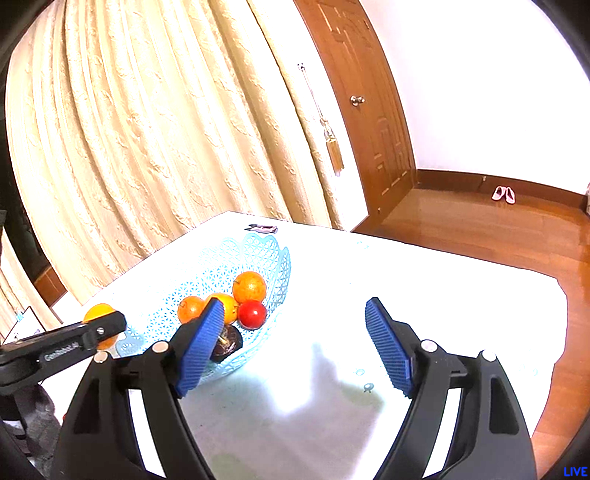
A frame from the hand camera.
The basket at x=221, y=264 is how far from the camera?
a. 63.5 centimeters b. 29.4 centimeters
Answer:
b.
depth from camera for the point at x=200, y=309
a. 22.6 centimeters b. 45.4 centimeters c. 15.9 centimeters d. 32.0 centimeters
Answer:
a.
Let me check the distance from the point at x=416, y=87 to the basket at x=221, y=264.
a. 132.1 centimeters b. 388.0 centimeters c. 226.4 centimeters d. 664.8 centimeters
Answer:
c.
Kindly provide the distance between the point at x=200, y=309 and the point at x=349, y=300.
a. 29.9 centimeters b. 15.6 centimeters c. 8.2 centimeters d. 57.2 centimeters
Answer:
b.
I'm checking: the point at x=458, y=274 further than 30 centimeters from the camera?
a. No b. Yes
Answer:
a.
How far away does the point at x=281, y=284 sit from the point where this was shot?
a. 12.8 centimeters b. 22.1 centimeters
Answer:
b.
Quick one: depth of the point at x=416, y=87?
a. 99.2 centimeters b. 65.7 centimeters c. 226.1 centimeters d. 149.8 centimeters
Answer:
d.
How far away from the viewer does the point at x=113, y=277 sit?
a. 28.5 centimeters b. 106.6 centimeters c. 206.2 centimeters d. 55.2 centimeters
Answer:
d.
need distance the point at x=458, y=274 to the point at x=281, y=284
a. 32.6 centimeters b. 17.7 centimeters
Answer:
b.
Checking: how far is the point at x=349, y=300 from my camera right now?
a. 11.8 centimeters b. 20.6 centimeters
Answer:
b.
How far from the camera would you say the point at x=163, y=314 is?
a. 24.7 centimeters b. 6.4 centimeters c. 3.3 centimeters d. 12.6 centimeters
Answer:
a.
